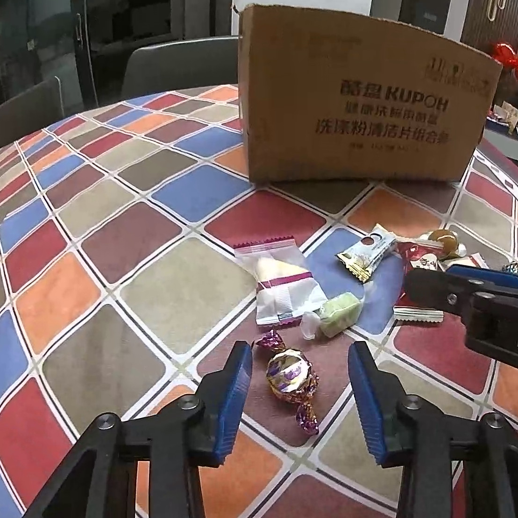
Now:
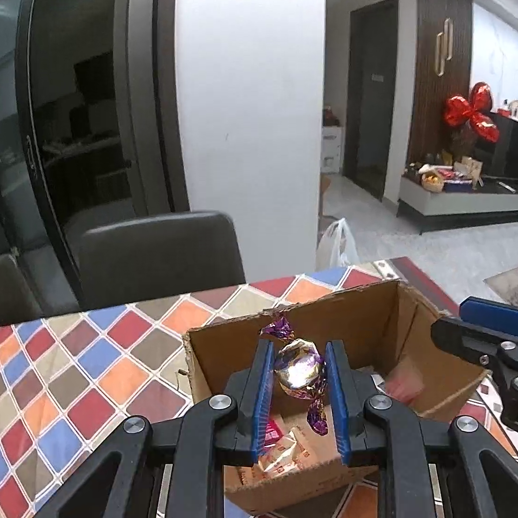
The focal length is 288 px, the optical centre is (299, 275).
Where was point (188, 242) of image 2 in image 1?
[236, 54]
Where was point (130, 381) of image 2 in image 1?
[156, 121]
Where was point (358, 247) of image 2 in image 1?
hidden
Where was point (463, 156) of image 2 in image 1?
[504, 101]
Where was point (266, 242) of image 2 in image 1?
hidden
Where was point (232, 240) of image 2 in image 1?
hidden
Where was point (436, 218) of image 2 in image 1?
hidden
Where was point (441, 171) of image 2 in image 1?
hidden
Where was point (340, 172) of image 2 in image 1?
hidden
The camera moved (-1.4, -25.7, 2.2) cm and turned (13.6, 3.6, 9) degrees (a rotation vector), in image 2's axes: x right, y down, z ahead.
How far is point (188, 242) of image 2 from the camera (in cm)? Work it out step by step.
Match in image 1: (236, 54)
Lens distortion: too large to triangulate
Estimated depth ≈ 53.5 cm
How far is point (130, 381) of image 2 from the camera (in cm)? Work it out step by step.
Match in image 1: (156, 121)
Lens distortion: too large to triangulate
Estimated depth ≈ 34.2 cm
